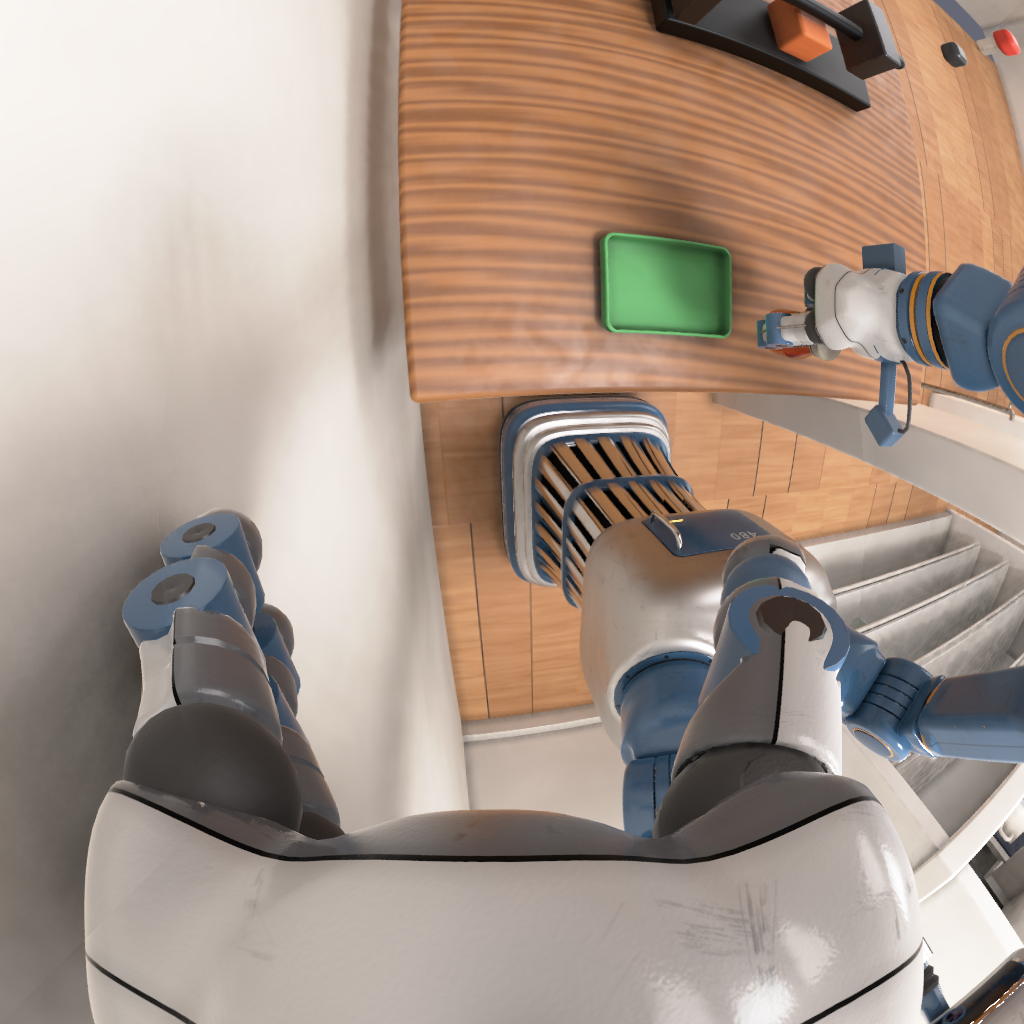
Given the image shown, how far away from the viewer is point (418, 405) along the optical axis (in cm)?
114.8

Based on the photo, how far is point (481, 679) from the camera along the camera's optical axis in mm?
1608

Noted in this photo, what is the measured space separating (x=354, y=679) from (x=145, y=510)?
22.6 centimetres

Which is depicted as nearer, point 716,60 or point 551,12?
point 551,12

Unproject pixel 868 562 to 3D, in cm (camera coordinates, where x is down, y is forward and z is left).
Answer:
(24.1, 166.1, -170.0)

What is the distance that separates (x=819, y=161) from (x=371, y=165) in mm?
541

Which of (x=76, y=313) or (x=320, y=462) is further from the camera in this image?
(x=320, y=462)

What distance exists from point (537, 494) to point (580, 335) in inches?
29.05

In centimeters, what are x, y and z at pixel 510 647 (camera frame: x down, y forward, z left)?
(48.7, 156.4, 0.5)

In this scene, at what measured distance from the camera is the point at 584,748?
157.5cm

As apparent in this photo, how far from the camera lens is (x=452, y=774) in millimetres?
925

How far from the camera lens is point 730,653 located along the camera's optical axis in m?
0.07

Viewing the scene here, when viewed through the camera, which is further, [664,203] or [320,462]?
[664,203]

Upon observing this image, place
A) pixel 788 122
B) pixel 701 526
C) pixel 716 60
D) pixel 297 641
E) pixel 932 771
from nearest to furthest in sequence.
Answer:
pixel 297 641 → pixel 716 60 → pixel 788 122 → pixel 701 526 → pixel 932 771

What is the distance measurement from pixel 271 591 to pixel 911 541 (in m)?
2.66

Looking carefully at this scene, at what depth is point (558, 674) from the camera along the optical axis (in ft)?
5.42

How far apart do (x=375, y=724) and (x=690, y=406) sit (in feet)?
4.25

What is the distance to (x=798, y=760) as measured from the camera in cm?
4.6

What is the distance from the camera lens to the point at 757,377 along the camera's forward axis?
0.41 metres

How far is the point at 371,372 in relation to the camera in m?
0.46

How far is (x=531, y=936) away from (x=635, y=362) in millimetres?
419

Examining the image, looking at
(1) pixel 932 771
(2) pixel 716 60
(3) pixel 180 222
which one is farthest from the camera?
(1) pixel 932 771

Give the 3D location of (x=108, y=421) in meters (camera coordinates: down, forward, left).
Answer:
(-0.022, 0.076, 0.098)
